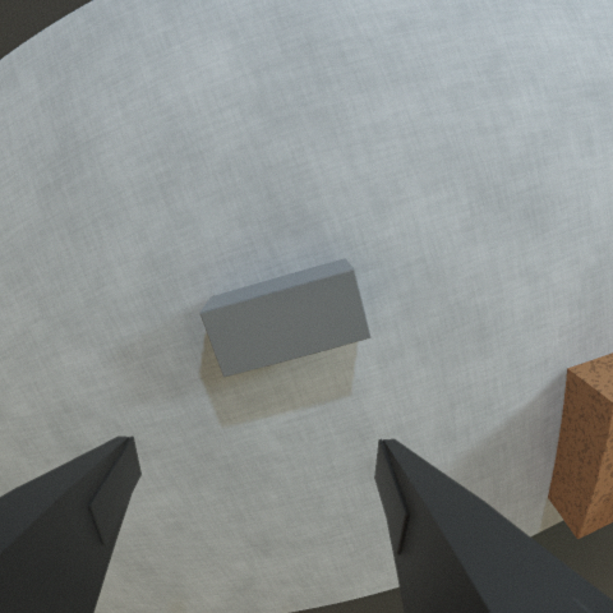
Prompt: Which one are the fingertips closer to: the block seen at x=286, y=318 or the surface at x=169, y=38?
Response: block seen at x=286, y=318

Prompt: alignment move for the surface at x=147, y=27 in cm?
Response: left by 7.2, up by 17.7

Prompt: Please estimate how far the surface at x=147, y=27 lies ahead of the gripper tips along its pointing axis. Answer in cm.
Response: 12.8

